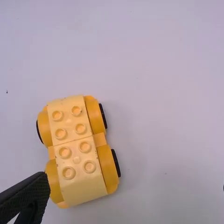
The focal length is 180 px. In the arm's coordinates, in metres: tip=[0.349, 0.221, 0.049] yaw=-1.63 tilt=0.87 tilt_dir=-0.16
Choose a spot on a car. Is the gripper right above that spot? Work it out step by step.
Car: pixel (79, 149)
Spot straight below the gripper: (126, 187)
Offset right in the picture: about -0.040 m
Offset up in the picture: about 0.027 m
Picture right, in the arm's axes = (cos(yaw), sin(yaw)) = (cos(-1.63), sin(-1.63)) = (-0.059, -0.998)
Picture up, in the arm's axes = (-sin(yaw), cos(yaw)) = (0.998, -0.059)
Move = offset right * picture right + offset up * picture up = -0.040 * (-0.059, -0.998) + 0.027 * (0.998, -0.059) = (0.029, 0.038) m
Goal = tip + move = (0.349, 0.221) + (0.029, 0.038) = (0.378, 0.259) m
Distance to move = sqrt(0.029^2 + 0.038^2) = 0.048 m
Lined up (within 0.02 m)? 0.048 >= 0.02, so no
